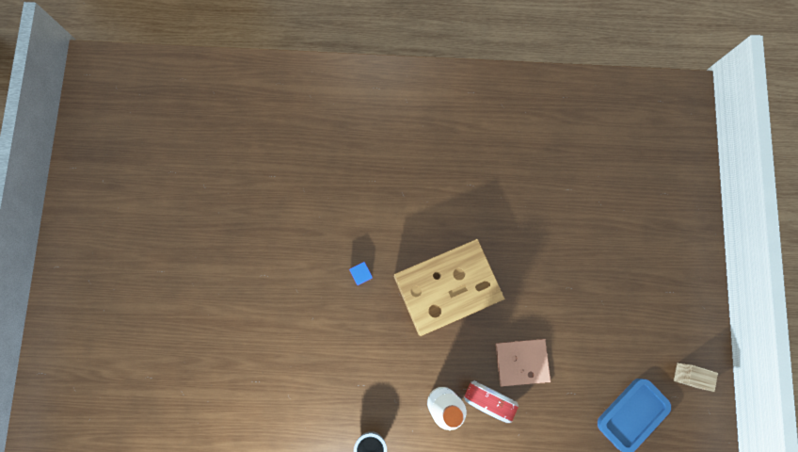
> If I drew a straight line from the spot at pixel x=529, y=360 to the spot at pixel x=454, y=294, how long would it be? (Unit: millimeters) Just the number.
177
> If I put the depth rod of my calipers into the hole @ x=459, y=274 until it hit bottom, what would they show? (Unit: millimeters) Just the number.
7
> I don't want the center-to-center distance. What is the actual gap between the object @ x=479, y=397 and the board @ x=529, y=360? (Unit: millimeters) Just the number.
11
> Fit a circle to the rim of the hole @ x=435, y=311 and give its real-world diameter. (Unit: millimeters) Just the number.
22
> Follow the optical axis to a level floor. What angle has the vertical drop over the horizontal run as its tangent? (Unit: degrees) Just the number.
80
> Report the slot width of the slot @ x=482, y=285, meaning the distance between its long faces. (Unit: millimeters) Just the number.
13
